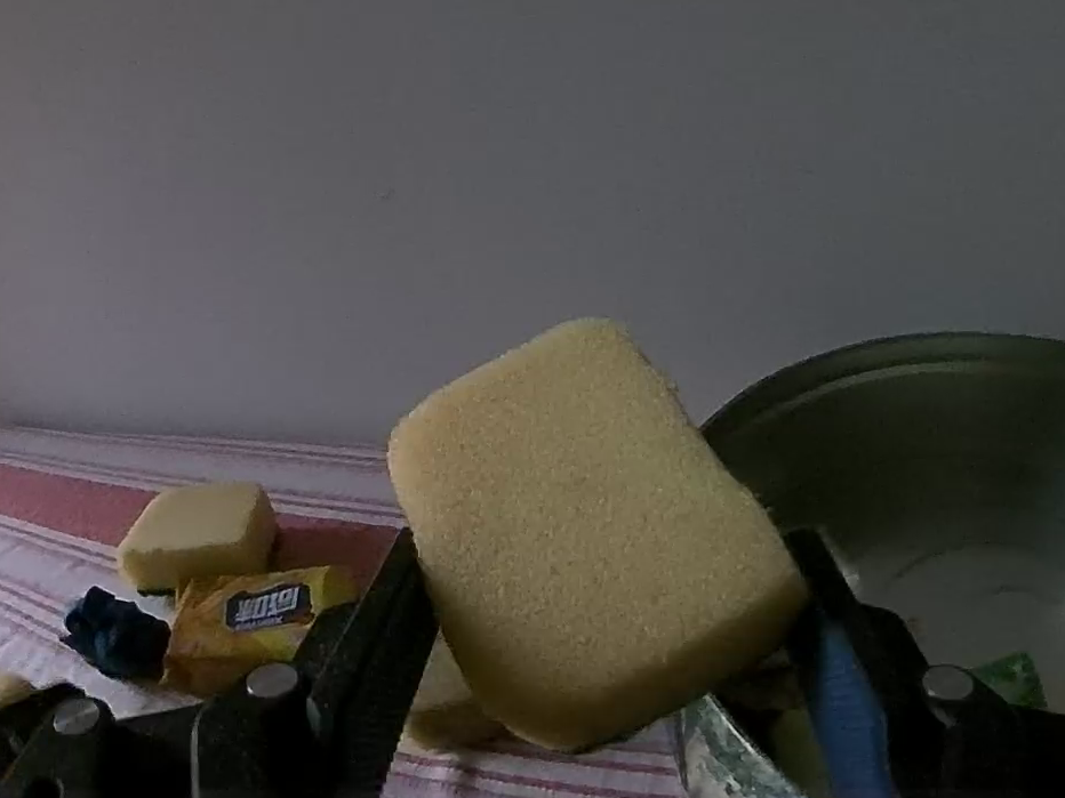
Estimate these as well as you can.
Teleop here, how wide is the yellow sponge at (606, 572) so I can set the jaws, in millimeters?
Somewhere near 51 mm.
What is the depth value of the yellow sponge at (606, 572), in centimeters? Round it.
10 cm or so.
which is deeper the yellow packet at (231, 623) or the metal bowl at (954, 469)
The metal bowl.
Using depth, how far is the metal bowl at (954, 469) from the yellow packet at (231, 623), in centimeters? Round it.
Close to 29 cm.
